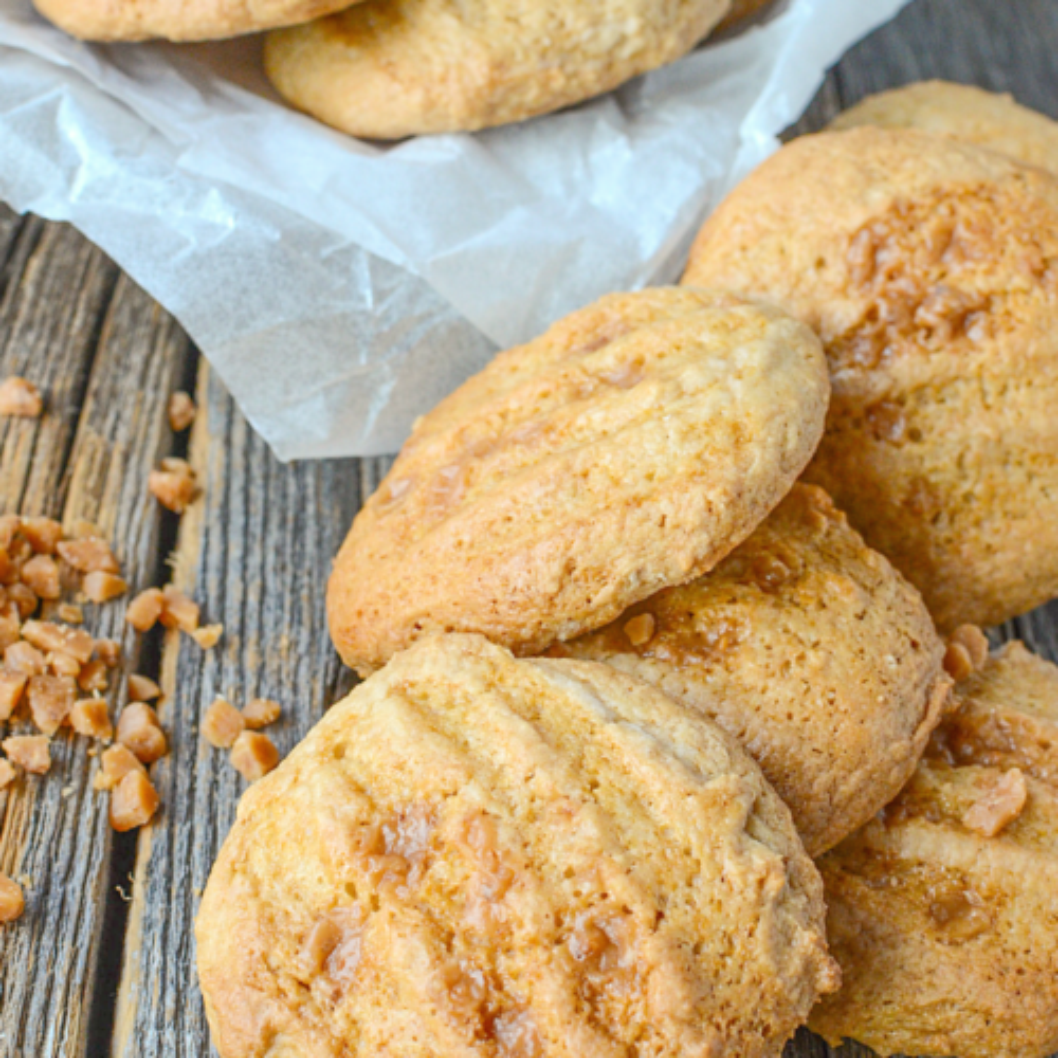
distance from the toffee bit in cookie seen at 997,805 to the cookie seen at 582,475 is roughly 2.5 inches
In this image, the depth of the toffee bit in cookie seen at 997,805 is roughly 8.7 inches.
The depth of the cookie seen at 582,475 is 8.4 inches.
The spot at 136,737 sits 9.6 inches from the camera.
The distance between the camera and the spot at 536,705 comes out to 8.1 inches.
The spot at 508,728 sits 7.9 inches from the camera.
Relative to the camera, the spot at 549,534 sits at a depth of 8.3 inches.
